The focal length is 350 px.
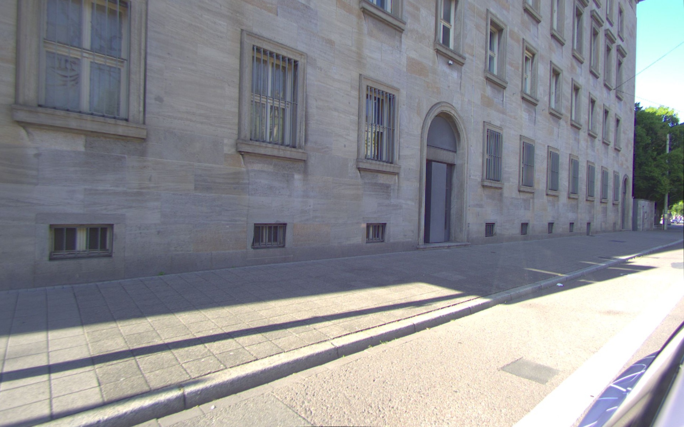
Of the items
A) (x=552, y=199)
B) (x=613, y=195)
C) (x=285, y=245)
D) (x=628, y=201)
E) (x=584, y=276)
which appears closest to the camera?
(x=285, y=245)

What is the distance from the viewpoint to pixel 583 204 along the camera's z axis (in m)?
21.5

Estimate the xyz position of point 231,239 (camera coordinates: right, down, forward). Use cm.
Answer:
(-213, 58, 715)

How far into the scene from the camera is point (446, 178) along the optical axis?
12.5m

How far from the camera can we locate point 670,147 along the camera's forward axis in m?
40.6

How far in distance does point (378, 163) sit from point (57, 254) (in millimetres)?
7163

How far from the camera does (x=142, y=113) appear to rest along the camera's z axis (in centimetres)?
604

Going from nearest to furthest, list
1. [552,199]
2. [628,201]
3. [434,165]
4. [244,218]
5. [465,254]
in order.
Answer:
[244,218] < [465,254] < [434,165] < [552,199] < [628,201]

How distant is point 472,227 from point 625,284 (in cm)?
578

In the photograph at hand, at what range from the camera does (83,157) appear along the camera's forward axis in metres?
5.56

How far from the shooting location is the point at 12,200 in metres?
5.03

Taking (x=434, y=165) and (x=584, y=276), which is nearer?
(x=584, y=276)

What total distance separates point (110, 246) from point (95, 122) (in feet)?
6.42

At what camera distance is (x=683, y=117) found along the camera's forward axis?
43.4 meters

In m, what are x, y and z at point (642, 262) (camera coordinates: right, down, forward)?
(9.82, 1.64, 11.39)

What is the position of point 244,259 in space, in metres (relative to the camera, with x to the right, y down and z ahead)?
(-1.92, 0.99, 7.30)

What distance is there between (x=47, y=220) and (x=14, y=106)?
5.22ft

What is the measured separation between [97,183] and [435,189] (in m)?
9.67

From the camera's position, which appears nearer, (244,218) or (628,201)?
(244,218)

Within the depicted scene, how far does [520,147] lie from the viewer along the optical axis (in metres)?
15.7

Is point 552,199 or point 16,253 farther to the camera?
point 552,199

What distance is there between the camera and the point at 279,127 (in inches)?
324

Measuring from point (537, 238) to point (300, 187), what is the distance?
542 inches
